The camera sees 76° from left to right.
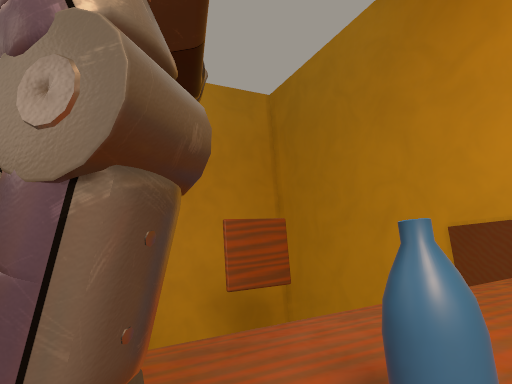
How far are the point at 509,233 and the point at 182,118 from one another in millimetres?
2402

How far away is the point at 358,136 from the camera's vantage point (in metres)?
2.988

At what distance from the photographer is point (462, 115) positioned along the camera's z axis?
2181 millimetres

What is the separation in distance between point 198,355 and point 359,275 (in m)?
2.666

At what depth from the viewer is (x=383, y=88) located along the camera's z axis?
108.46 inches

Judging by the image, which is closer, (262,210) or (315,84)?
(315,84)

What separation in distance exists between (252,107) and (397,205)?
234.4 centimetres

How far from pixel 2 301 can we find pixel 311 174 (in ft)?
11.822

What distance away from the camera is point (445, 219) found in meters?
2.264

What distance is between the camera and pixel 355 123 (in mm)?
3025

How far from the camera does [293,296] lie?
3.813m

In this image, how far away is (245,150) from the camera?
4.065 metres

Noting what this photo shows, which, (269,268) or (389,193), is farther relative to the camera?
(389,193)

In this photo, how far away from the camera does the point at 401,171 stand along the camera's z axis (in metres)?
2.581

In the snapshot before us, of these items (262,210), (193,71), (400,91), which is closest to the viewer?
(193,71)

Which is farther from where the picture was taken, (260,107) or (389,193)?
(260,107)

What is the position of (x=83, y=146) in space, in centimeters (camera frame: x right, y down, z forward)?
(-1.8, -0.5, 3.4)

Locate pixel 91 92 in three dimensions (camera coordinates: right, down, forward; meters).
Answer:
(-0.017, -0.011, 0.035)

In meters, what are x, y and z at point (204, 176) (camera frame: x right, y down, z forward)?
(-0.586, -0.176, 3.737)

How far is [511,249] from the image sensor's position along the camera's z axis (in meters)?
1.903

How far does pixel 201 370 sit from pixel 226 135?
3.662 metres

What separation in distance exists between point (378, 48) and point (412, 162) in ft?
3.482

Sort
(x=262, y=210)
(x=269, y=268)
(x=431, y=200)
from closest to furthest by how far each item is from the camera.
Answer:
(x=269, y=268) → (x=431, y=200) → (x=262, y=210)
